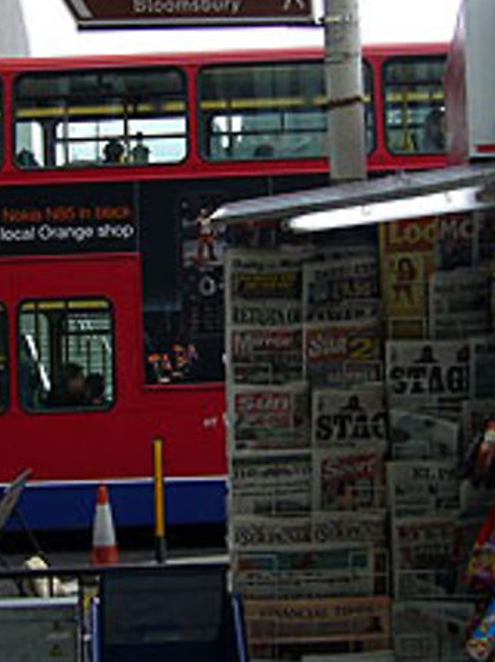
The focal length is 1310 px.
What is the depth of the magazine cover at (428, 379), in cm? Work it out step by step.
Edges: (386, 374), (471, 374)
Actual size ≈ 34.6 cm
Apparent size = 471 - 386 = 85 px
Distance = focal length * actual size / apparent size = 1310 * 34.6 / 85 = 533.2 cm
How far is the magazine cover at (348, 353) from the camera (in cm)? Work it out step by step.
Edges: (304, 353), (383, 354)
Actual size ≈ 32.9 cm
Apparent size = sqrt((383 - 304)^2 + (354 - 353)^2) = 79 px
Distance = focal length * actual size / apparent size = 1310 * 32.9 / 79 = 545.6 cm
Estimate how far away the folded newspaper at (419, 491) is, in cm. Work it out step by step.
Edges: (387, 488), (461, 488)
Actual size ≈ 29.5 cm
Apparent size = 461 - 387 = 74 px
Distance = focal length * actual size / apparent size = 1310 * 29.5 / 74 = 522.2 cm
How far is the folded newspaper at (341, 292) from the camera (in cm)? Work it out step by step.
Edges: (303, 288), (379, 288)
Actual size ≈ 31.8 cm
Apparent size = 379 - 303 = 76 px
Distance = focal length * actual size / apparent size = 1310 * 31.8 / 76 = 548.1 cm
